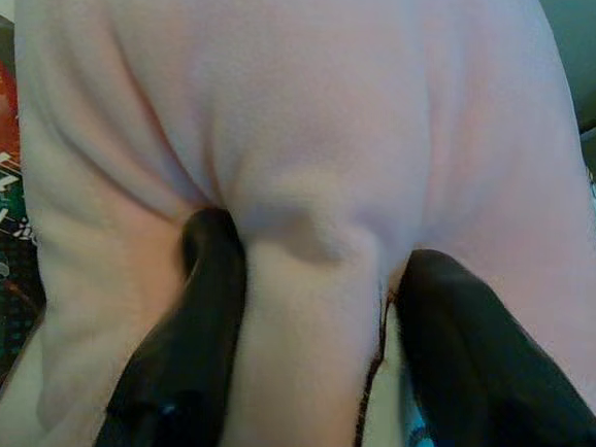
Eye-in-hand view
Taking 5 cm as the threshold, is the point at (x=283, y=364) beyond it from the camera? yes
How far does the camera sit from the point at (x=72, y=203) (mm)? Looks like 102 mm.
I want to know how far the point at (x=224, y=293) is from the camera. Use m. 0.073 m, roughly.
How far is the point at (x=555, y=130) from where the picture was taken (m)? Its depth is about 0.113 m.
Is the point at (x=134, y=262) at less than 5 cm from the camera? no
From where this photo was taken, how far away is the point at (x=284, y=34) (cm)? Somewhere near 7.2 cm.
